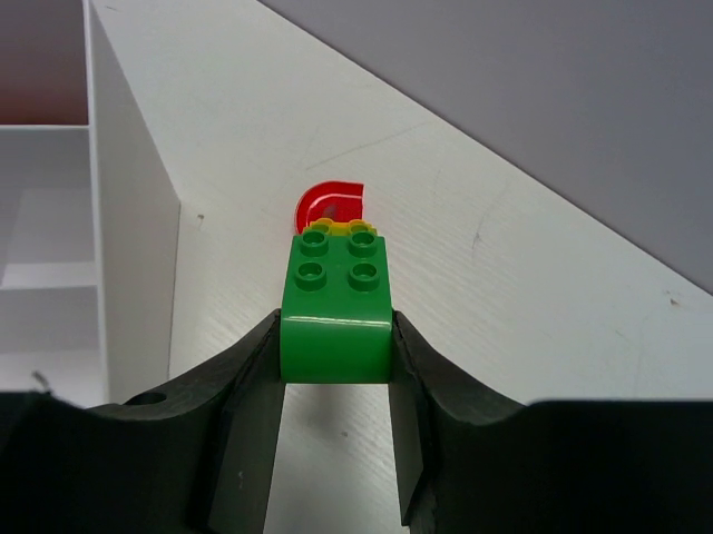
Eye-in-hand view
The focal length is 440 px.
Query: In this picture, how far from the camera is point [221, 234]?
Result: 26 centimetres
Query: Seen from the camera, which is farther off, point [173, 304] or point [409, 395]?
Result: point [173, 304]
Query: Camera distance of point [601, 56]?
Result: 22 centimetres
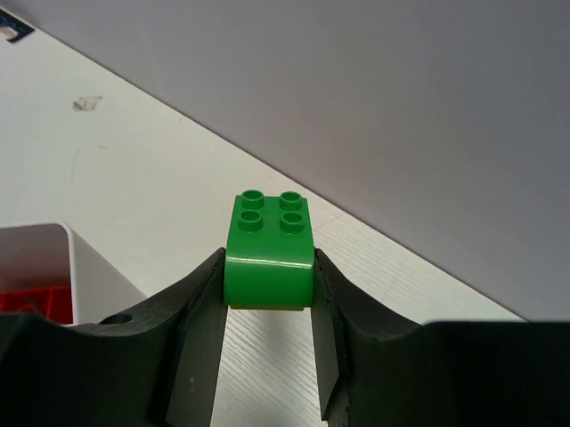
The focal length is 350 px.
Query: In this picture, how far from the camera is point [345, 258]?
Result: 31 centimetres
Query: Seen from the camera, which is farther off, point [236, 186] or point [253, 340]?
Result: point [236, 186]
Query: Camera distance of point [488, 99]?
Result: 17 centimetres
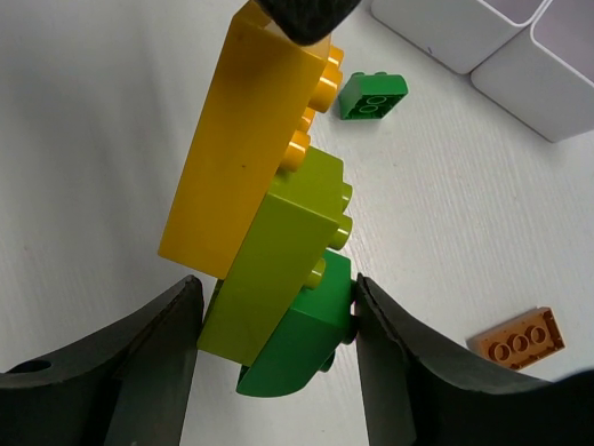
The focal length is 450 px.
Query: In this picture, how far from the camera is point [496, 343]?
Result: 32 centimetres
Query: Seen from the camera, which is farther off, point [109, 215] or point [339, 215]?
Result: point [109, 215]
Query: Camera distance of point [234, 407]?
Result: 29 centimetres
